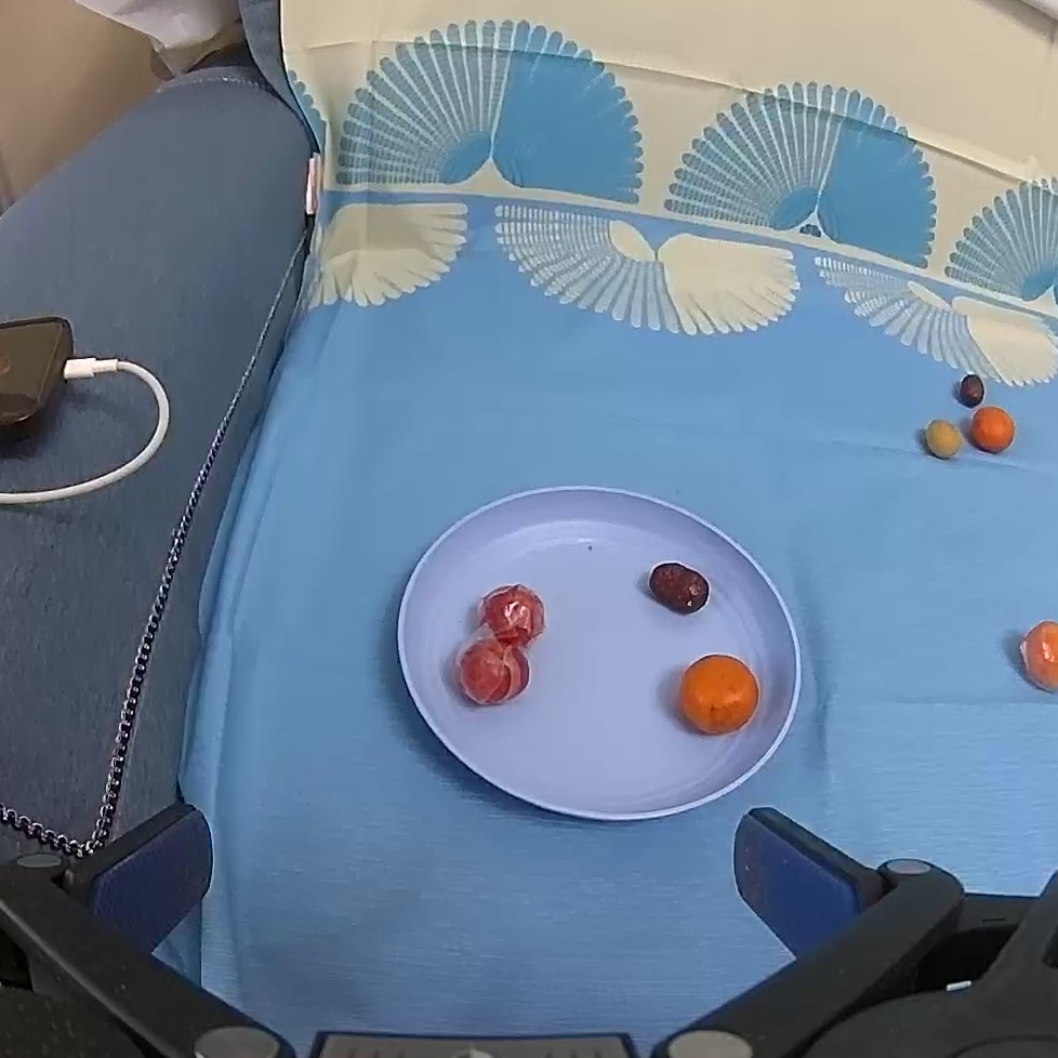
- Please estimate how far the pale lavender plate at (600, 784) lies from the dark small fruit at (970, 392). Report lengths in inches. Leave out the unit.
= 18.2
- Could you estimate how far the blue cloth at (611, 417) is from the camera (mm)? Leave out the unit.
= 518
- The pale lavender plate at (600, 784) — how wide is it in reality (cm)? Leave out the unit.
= 19.6
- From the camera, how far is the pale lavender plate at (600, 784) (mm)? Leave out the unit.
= 353
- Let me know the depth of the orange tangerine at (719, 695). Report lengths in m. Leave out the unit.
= 0.356
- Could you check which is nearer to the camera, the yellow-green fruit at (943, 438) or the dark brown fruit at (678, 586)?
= dark brown fruit
